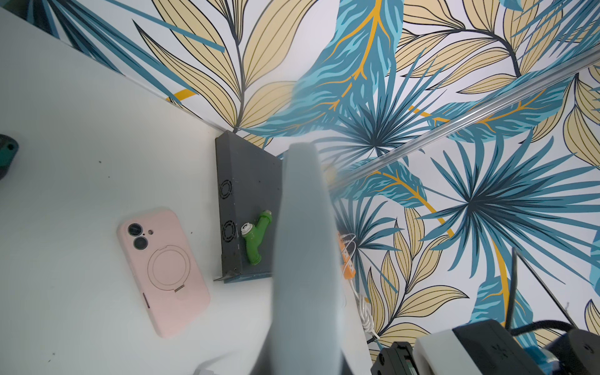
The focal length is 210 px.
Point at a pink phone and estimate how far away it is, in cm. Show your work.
Location: (152, 240)
Endpoints: (142, 215), (187, 324)
Size in pixels = √((187 - 142)² + (324 - 215)²) = 118 px
True size ≈ 15.0 cm
Depth = focal length × true size / size in pixels = 210 × 15.0 / 118 = 26.7 cm
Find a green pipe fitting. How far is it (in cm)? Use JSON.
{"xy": [253, 232], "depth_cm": 36.9}
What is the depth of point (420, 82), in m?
0.57
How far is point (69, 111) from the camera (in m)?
0.27
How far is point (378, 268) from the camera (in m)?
0.79
